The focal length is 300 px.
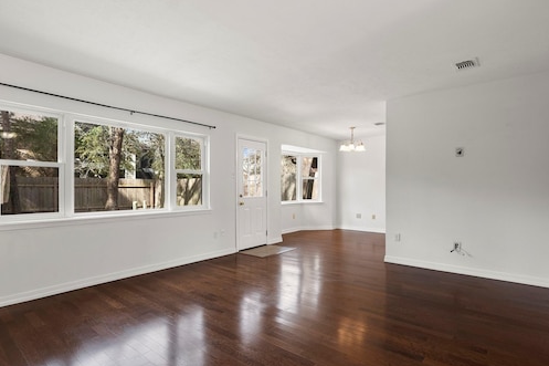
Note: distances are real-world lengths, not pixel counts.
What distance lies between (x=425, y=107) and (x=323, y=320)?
3496 millimetres

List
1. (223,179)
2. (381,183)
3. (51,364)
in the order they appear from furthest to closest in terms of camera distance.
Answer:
(381,183)
(223,179)
(51,364)

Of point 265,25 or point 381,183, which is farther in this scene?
point 381,183

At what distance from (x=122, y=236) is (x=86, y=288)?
0.75 metres

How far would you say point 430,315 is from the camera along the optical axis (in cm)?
293

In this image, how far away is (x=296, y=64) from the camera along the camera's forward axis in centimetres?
344

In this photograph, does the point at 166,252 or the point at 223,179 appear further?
the point at 223,179

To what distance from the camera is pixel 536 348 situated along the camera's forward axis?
240 centimetres

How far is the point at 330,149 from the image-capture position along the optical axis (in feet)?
28.6

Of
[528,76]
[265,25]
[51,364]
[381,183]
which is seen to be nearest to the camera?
[51,364]

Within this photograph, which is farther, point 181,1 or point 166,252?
point 166,252

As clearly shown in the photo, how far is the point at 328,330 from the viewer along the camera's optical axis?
2.56m

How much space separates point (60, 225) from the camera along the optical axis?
10.8 ft

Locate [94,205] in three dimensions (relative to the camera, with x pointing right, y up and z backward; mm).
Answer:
(-2345, -289, -3743)

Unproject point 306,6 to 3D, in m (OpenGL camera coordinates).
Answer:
(0.22, 1.30, -2.35)

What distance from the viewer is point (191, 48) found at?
2951 millimetres

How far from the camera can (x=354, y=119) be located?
630cm

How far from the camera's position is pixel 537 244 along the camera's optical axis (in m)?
3.97

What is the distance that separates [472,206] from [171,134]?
437 centimetres

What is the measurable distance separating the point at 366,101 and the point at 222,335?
4.04m

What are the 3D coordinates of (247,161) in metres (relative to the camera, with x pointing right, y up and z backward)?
(-0.55, 0.40, -5.98)

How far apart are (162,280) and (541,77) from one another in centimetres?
527

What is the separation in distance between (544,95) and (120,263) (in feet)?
18.5
